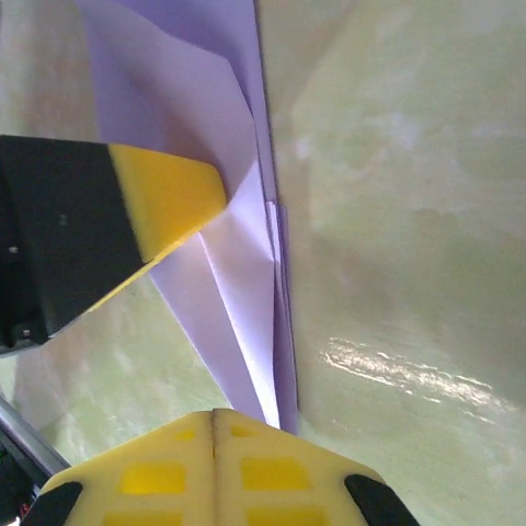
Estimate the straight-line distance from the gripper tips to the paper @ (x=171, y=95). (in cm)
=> around 11.9 cm
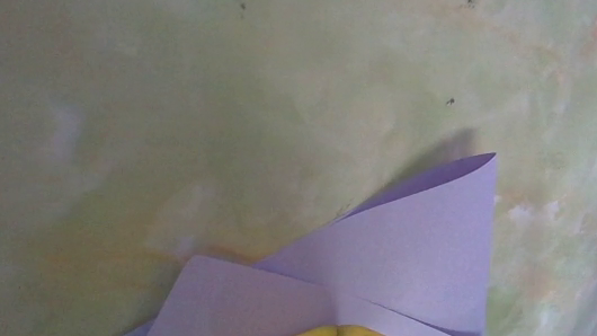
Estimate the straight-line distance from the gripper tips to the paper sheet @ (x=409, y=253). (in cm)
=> around 2.1 cm
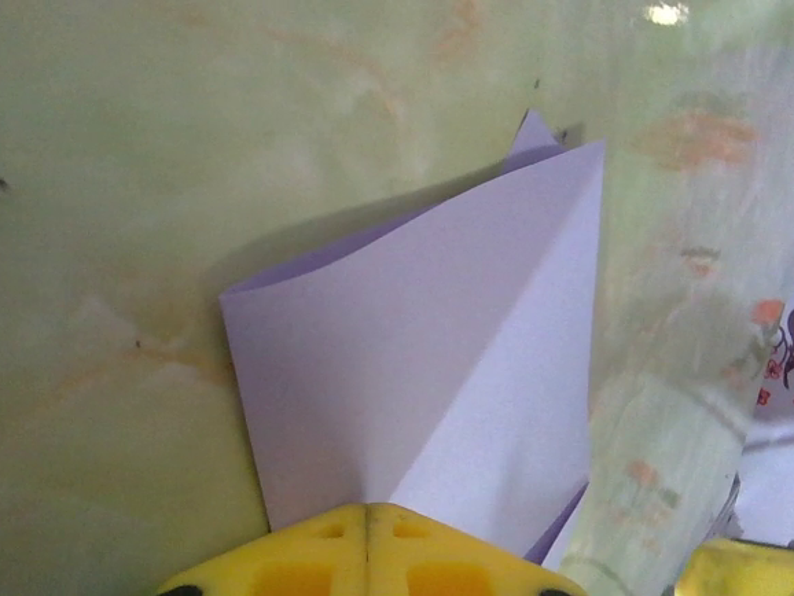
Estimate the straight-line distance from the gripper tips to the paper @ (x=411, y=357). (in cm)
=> around 2.6 cm
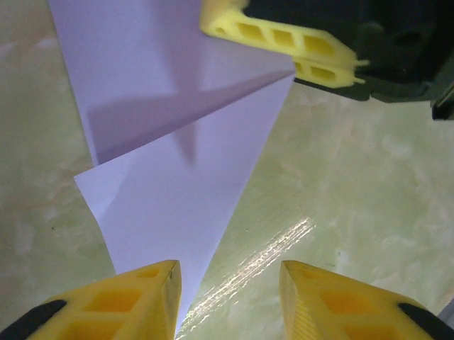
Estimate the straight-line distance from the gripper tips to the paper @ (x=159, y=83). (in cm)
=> around 8.8 cm
